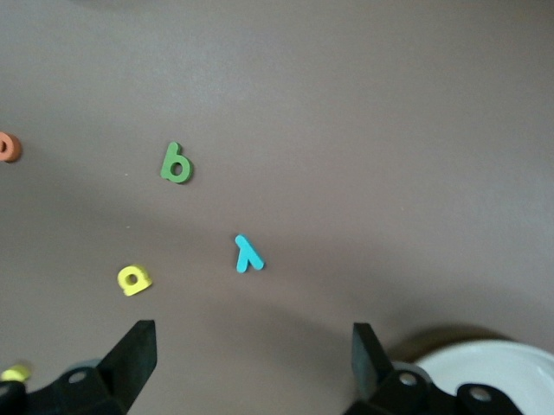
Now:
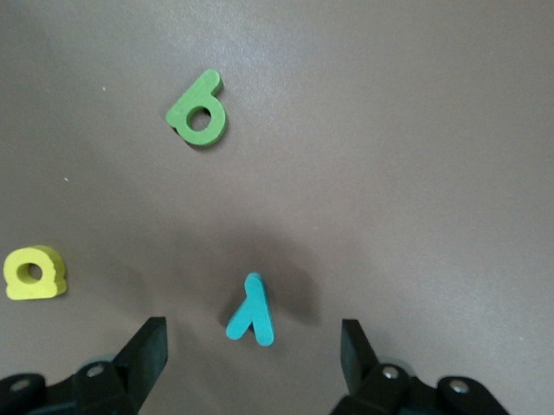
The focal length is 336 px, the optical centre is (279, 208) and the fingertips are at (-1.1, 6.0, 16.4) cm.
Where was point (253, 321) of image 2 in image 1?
[248, 258]
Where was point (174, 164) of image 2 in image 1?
[175, 196]
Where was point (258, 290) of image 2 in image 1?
[243, 241]
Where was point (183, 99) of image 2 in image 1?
[165, 162]
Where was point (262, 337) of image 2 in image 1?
[256, 265]
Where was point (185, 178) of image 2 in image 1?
[183, 201]
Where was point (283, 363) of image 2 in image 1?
[278, 278]
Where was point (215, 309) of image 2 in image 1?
[228, 261]
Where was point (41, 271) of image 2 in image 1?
[136, 276]
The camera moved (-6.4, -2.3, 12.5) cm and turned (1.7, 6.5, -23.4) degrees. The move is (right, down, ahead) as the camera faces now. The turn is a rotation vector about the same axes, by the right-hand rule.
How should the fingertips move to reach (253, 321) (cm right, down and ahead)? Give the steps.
Match in image 1: (248, 258)
Lens distortion: small
With the camera's turn undone = (248, 258) rotated by (-1.7, -6.5, 23.4) degrees = (190, 244)
Shift in y = 244 − 321 = -77 px
Pixels from centre = 244 − 208 = 36 px
Depth = (focal length × move down − pixels from centre × move ahead) ÷ shift = (336 × (-2.3) − 36 × 12.5) ÷ (-77) = (-772.8 − 450) ÷ (-77) = -1222.8 ÷ (-77) = 15.9 cm
Right of the camera = (x − centre x) × depth ÷ focal length = (253 − 279) × 15.9 ÷ 336 = -1.2 cm
Down from the camera = (y − centre y) × depth ÷ focal length = (321 − 208) × 15.9 ÷ 336 = 5.3 cm
Offset = (right, down, depth) − fingertips = (-1.2, 5.3, 15.9) − (-1.1, 6.0, 16.4) = (-0.1, -0.7, -0.5) cm
Between the fingers? yes
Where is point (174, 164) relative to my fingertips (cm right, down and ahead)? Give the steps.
Match in image 1: (175, 196)
Lens distortion: small
With the camera's turn undone = (175, 196) rotated by (-1.7, -6.5, 23.4) degrees = (145, 156)
Shift in x = 145 − 174 = -29 px
Pixels from centre = 145 − 279 = -134 px
Depth = (focal length × move right − pixels from centre × move ahead) ÷ shift = (336 × (-6.4) − (-134) × 12.5) ÷ (-29) = (-2150.4 − (-1675)) ÷ (-29) = -475.4 ÷ (-29) = 16.4 cm
Right of the camera = (x − centre x) × depth ÷ focal length = (174 − 279) × 16.4 ÷ 336 = -5.1 cm
Down from the camera = (y − centre y) × depth ÷ focal length = (164 − 208) × 16.4 ÷ 336 = -2.1 cm
Offset = (right, down, depth) − fingertips = (-5.1, -2.1, 16.4) − (-1.1, 6.0, 16.4) = (-4.0, -8.1, 0.0) cm
Between the fingers? no
